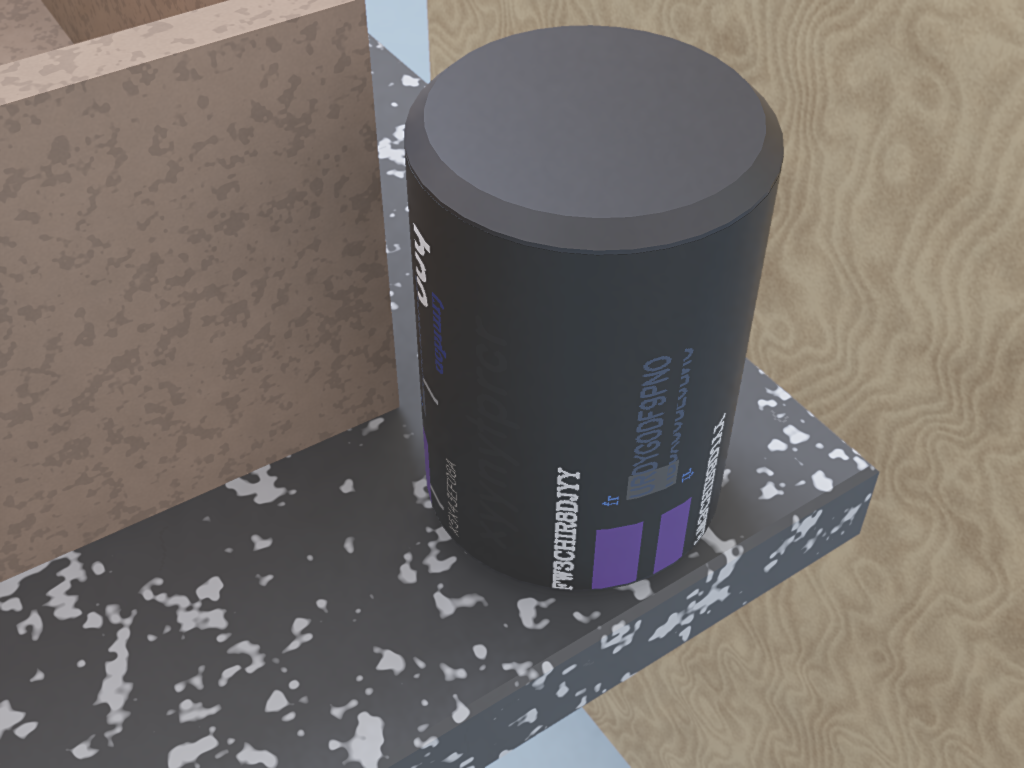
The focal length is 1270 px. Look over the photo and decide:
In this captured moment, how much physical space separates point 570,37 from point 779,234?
1.610 ft

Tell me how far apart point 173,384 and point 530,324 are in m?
0.099

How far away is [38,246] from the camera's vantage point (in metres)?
0.250

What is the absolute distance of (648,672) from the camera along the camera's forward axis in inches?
45.11

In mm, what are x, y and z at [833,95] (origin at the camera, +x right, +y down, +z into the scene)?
(165, -148, 651)

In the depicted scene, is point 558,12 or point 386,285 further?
point 558,12

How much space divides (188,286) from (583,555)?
0.347 feet

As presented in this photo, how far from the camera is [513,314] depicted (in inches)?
9.35

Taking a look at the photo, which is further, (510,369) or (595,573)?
(595,573)

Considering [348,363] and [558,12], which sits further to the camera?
[558,12]

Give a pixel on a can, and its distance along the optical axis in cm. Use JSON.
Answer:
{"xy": [584, 295], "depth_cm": 23.0}

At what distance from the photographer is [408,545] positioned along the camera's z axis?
30.9 centimetres

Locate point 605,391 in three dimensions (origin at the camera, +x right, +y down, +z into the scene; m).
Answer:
(0.018, 0.001, 0.247)

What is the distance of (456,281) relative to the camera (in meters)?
0.242

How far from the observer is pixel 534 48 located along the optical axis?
10.30 inches

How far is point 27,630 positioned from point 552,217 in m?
0.161

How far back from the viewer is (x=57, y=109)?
235 millimetres

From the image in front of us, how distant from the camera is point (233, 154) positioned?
0.860ft
